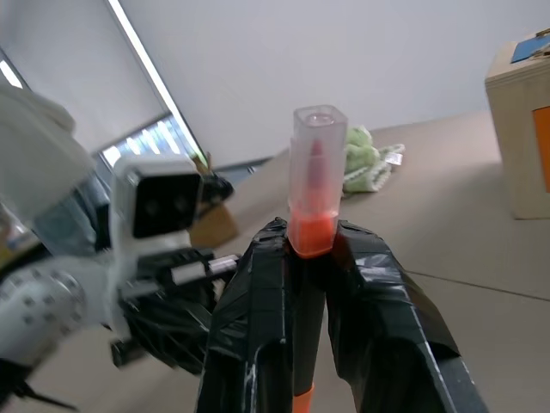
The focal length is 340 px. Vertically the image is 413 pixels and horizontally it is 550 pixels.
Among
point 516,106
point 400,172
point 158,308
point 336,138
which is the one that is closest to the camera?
point 336,138

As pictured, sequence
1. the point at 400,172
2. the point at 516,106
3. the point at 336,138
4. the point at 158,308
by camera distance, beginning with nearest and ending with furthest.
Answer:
1. the point at 336,138
2. the point at 158,308
3. the point at 516,106
4. the point at 400,172

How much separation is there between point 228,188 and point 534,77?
0.234 metres

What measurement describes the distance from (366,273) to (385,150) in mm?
514

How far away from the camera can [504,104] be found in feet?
0.853

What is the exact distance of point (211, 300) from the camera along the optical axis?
0.176 m

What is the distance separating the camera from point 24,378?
0.216 metres

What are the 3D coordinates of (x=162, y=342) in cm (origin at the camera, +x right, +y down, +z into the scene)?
(-5.1, 6.4, 15.9)

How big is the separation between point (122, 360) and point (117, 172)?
11.0 centimetres

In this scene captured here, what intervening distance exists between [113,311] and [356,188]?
15.21 inches

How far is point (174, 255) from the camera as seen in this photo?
7.50 inches

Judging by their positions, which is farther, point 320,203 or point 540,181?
point 540,181

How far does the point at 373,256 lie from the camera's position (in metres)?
0.069

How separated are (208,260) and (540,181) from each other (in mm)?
274

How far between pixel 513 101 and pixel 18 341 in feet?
1.247

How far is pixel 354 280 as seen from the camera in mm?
64

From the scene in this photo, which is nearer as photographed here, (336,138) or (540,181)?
(336,138)

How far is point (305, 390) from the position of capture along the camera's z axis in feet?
0.320

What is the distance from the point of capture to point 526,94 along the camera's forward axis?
249mm

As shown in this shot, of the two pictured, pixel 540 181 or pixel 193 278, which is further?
pixel 540 181

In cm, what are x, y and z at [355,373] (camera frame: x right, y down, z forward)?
(1.6, 3.2, 6.5)

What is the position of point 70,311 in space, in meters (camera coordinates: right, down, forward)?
(-0.127, 0.067, 0.213)

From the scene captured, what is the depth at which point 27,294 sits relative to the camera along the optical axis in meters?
0.207
